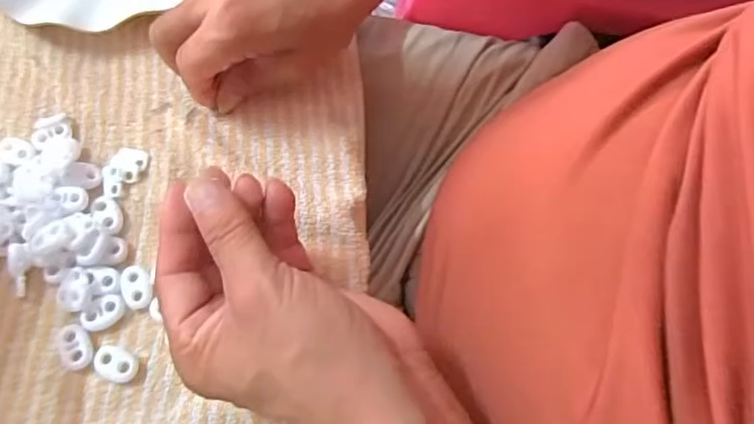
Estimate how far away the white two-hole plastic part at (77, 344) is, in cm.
31.1
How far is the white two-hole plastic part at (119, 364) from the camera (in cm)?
30.8
